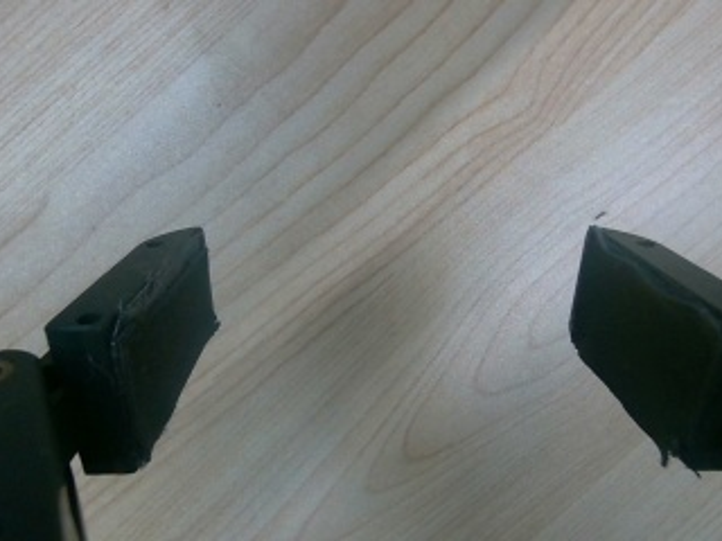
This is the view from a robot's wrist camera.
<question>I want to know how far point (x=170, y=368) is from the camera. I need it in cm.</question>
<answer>8.5 centimetres.</answer>
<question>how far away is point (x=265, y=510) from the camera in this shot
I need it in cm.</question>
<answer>14.8 centimetres.</answer>
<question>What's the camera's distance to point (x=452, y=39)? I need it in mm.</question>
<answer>147 millimetres.</answer>
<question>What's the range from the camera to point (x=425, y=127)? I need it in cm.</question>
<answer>14.7 centimetres.</answer>
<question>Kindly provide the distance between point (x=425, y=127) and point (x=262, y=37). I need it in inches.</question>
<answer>2.2 inches.</answer>
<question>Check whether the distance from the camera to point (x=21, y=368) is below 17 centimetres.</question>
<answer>Yes.</answer>
